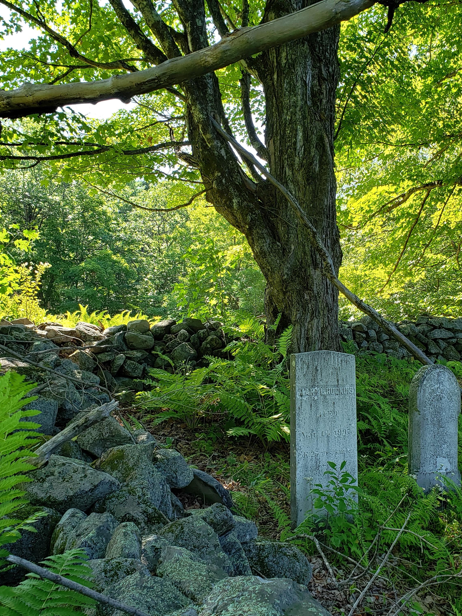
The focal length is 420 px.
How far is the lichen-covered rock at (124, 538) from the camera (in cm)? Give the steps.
Edge pixels: (126, 521), (126, 558)
Real size ≈ 15.7 cm
Size in pixels = 558 − 521 = 37 px
Depth = focal length × real size / size in pixels = 420 × 15.7 / 37 = 178.2 cm
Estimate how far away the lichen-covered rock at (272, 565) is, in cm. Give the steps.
Edge pixels: (245, 554), (311, 567)
Real size ≈ 36.5 cm
Size in pixels = √((311 − 245)² + (567 − 554)²) = 67 px
Depth = focal length × real size / size in pixels = 420 × 36.5 / 67 = 228.8 cm
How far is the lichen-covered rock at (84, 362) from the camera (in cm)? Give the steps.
Edge pixels: (74, 351), (93, 370)
Real size ≈ 36.3 cm
Size in pixels = √((93 − 74)² + (370 − 351)²) = 27 px
Depth = focal length × real size / size in pixels = 420 × 36.3 / 27 = 564.7 cm
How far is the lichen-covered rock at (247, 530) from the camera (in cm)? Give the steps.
Edge pixels: (242, 516), (242, 543)
Real size ≈ 15.4 cm
Size in pixels = 543 − 516 = 27 px
Depth = focal length × real size / size in pixels = 420 × 15.4 / 27 = 239.6 cm
